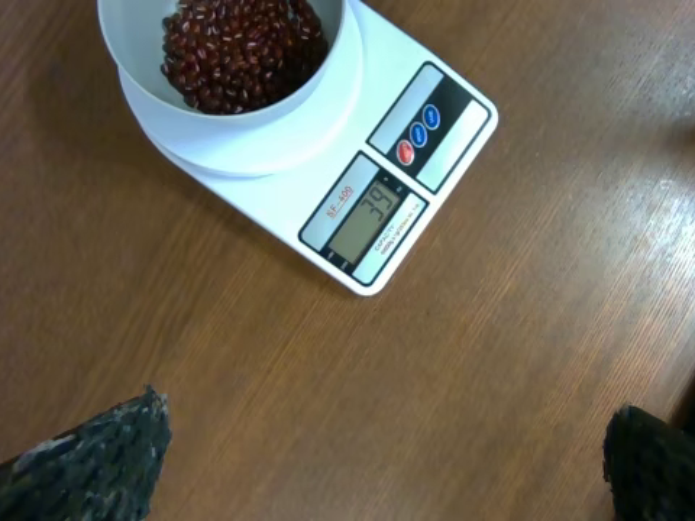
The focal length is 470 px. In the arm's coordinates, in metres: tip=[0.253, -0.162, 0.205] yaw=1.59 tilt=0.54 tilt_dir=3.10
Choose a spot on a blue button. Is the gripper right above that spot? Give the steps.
Blue button: pixel (430, 113)
Where the gripper would land: (380, 338)
Offset right in the image ≈ 0.030 m
Offset up in the image ≈ 0.146 m
Image right, in the arm's axes = (cos(yaw), sin(yaw)) = (cos(1.59), sin(1.59)) = (-0.019, 1.000)
Image up, in the arm's axes = (-sin(yaw), cos(yaw)) = (-1.000, -0.019)
Move = offset right × image right + offset up × image up = 0.030 × (-0.019, 1.000) + 0.146 × (-1.000, -0.019) = (-0.147, 0.027) m
New position = tip + move = (0.253, -0.162) + (-0.147, 0.027) = (0.106, -0.135) m
Length of the move = √((-0.147)² + 0.027²) = 0.149 m
Lined up (within 0.02 m)? 0.149 ≥ 0.02, so no
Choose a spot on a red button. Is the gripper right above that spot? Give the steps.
Red button: pixel (404, 149)
Where the gripper would land: (380, 338)
Offset right in the image ≈ 0.013 m
Offset up in the image ≈ 0.122 m
Image right, in the arm's axes = (cos(yaw), sin(yaw)) = (cos(1.59), sin(1.59)) = (-0.019, 1.000)
Image up, in the arm's axes = (-sin(yaw), cos(yaw)) = (-1.000, -0.019)
Move = offset right × image right + offset up × image up = 0.013 × (-0.019, 1.000) + 0.122 × (-1.000, -0.019) = (-0.122, 0.011) m
New position = tip + move = (0.253, -0.162) + (-0.122, 0.011) = (0.131, -0.151) m
Length of the move = √((-0.122)² + 0.011²) = 0.122 m
Lined up (within 0.02 m)? 0.122 ≥ 0.02, so no
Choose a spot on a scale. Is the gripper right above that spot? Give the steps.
Scale: pixel (340, 175)
Where the gripper would land: (380, 338)
Offset right in the image ≈ -0.027 m
Offset up in the image ≈ 0.103 m
Image right, in the arm's axes = (cos(yaw), sin(yaw)) = (cos(1.59), sin(1.59)) = (-0.019, 1.000)
Image up, in the arm's axes = (-sin(yaw), cos(yaw)) = (-1.000, -0.019)
Move = offset right × image right + offset up × image up = -0.027 × (-0.019, 1.000) + 0.103 × (-1.000, -0.019) = (-0.102, -0.029) m
New position = tip + move = (0.253, -0.162) + (-0.102, -0.029) = (0.151, -0.191) m
Length of the move = √((-0.102)² + (-0.029)²) = 0.106 m
Lined up (within 0.02 m)? 0.106 ≥ 0.02, so no
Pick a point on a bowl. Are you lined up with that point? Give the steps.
Bowl: pixel (138, 52)
Where the gripper would land: (380, 338)
Offset right in the image ≈ -0.130 m
Offset up in the image ≈ 0.154 m
Image right, in the arm's axes = (cos(yaw), sin(yaw)) = (cos(1.59), sin(1.59)) = (-0.019, 1.000)
Image up, in the arm's axes = (-sin(yaw), cos(yaw)) = (-1.000, -0.019)
Move = offset right × image right + offset up × image up = -0.130 × (-0.019, 1.000) + 0.154 × (-1.000, -0.019) = (-0.152, -0.133) m
New position = tip + move = (0.253, -0.162) + (-0.152, -0.133) = (0.101, -0.295) m
Length of the move = √((-0.152)² + (-0.133)²) = 0.202 m
Lined up (within 0.02 m)? 0.202 ≥ 0.02, so no
